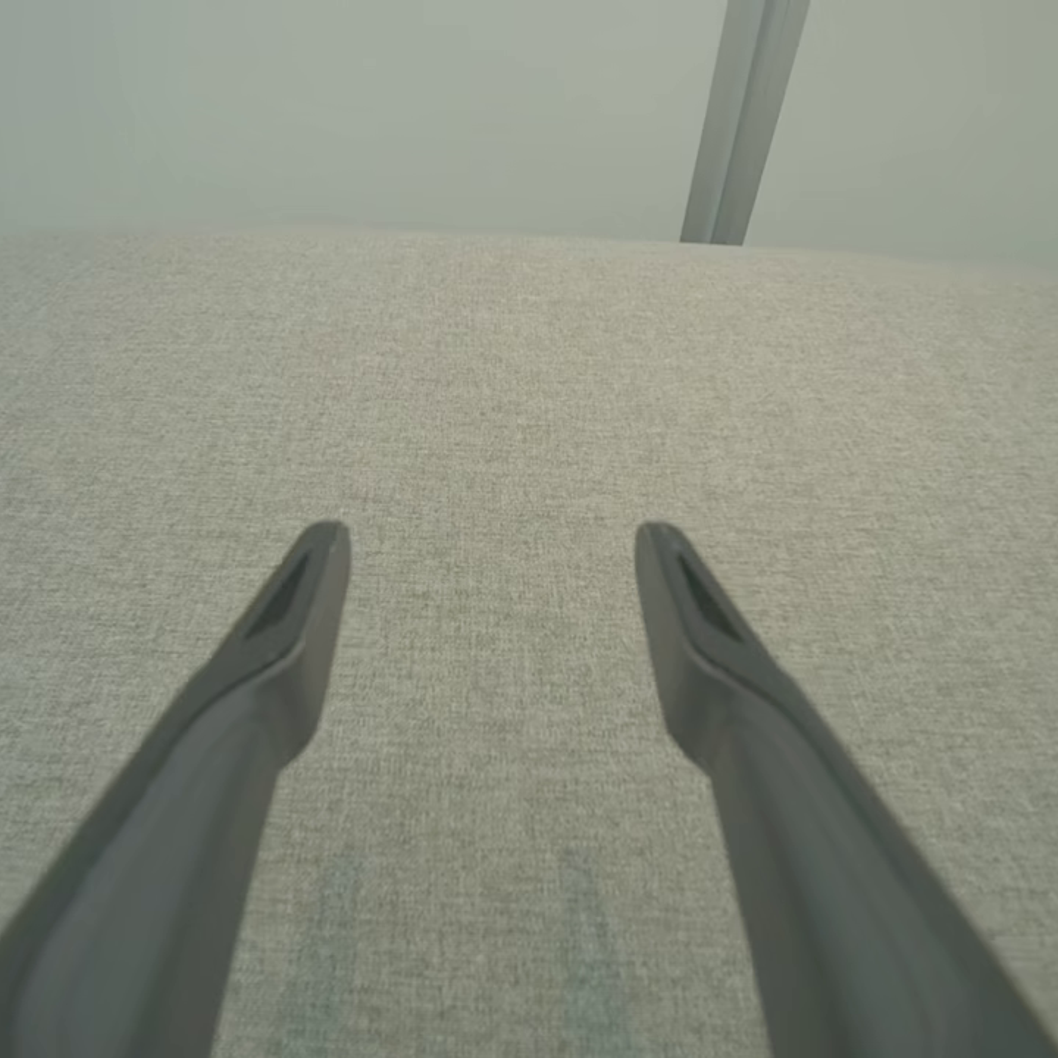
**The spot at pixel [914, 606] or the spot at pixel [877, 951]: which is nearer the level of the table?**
It's the spot at pixel [914, 606].

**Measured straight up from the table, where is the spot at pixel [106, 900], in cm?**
It's 9.4 cm up.

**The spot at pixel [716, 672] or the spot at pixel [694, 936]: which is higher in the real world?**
It's the spot at pixel [716, 672].

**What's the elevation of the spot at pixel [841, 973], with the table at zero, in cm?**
Its height is 9.4 cm.

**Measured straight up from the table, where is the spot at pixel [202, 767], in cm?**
Its height is 9.1 cm.

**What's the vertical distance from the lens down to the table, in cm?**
It's 15.8 cm up.

